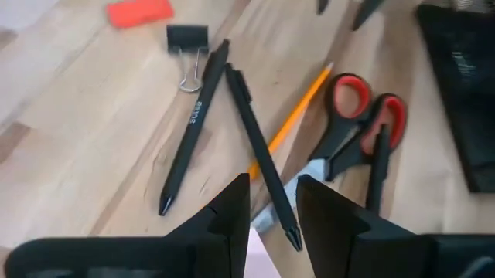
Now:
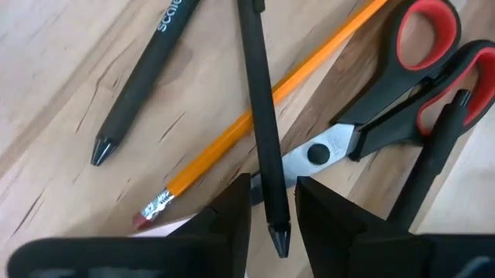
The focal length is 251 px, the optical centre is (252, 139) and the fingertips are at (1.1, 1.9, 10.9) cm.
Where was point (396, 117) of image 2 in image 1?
[349, 148]
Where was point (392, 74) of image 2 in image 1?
[339, 122]
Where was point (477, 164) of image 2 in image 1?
[415, 173]
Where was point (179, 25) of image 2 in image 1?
[202, 117]
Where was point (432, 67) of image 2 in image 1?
[362, 114]
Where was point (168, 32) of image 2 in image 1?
[197, 123]
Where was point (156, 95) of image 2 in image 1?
[192, 163]
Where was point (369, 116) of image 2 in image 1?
[332, 151]
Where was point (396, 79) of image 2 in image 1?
[342, 125]
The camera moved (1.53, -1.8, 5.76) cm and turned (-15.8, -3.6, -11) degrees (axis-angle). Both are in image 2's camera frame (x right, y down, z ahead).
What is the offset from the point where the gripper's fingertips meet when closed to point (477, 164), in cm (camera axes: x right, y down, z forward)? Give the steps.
Same point in image 1: (415, 173)
Lens distortion: small
Corrected for the turn = (415, 173) rotated by (15.8, 3.6, 11) degrees = (432, 137)
Parallax in x = 432 - 477 = -45 px
Pixels from centre = 432 - 252 = 180 px
Depth = (focal length * move right - pixels from centre * move ahead) / parallax = (251 * 1.53 - 180 * 5.76) / (-45) = (384.03 - 1036.8) / (-45) = -652.77 / (-45) = 14.5 cm
Right of the camera = (x - centre x) * depth / focal length = (477 - 252) * 14.5 / 251 = 13.0 cm
Down from the camera = (y - centre y) * depth / focal length = (164 - 139) * 14.5 / 251 = 1.4 cm
From the fingertips = (right, down, depth) - fingertips = (13.0, 1.4, 14.5) - (1.1, 1.9, 10.9) = (11.9, -0.5, 3.6) cm
Between the fingers? no
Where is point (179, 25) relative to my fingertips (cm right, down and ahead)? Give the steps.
Same point in image 1: (202, 117)
Lens distortion: small
Corrected for the turn = (202, 117) rotated by (15.8, 3.6, 11) degrees = (228, 36)
Parallax in x = 228 - 179 = 49 px
Pixels from centre = 228 - 252 = -24 px
Depth = (focal length * move right - pixels from centre * move ahead) / parallax = (251 * 1.53 - (-24) * 5.76) / 49 = (384.03 - (-138.24)) / 49 = 522.27 / 49 = 10.7 cm
Right of the camera = (x - centre x) * depth / focal length = (179 - 252) * 10.7 / 251 = -3.1 cm
Down from the camera = (y - centre y) * depth / focal length = (25 - 139) * 10.7 / 251 = -4.9 cm
From the fingertips = (right, down, depth) - fingertips = (-3.1, -4.9, 10.7) - (1.1, 1.9, 10.9) = (-4.2, -6.8, -0.2) cm
Between the fingers? no
